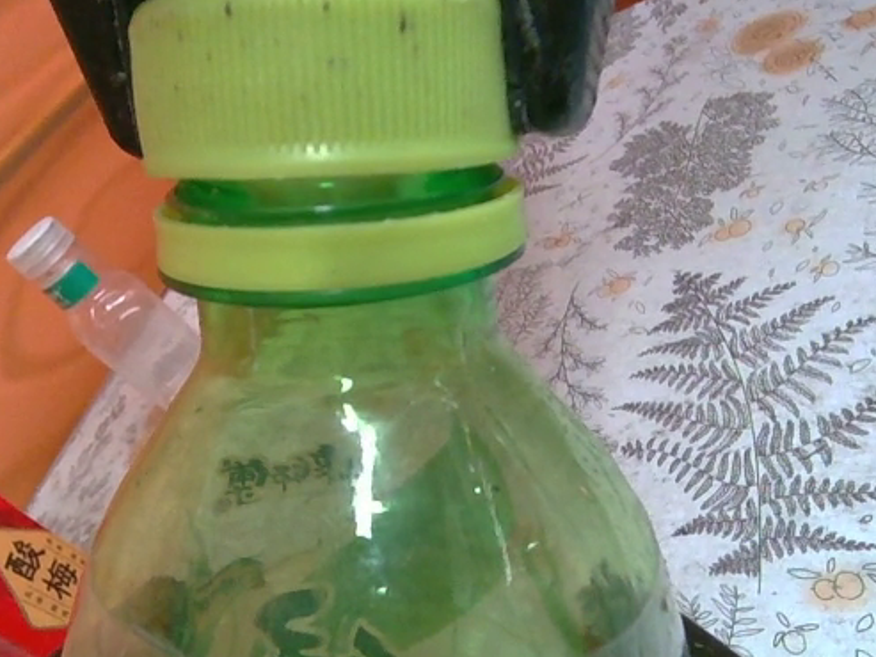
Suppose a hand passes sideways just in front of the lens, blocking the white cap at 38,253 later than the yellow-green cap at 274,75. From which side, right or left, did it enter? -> right
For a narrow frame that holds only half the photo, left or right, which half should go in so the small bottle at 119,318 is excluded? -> right
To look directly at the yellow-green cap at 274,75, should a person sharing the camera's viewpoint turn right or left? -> left
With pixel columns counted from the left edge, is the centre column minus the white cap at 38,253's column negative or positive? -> positive
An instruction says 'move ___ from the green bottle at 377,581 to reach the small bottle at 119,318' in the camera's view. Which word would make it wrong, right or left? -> right
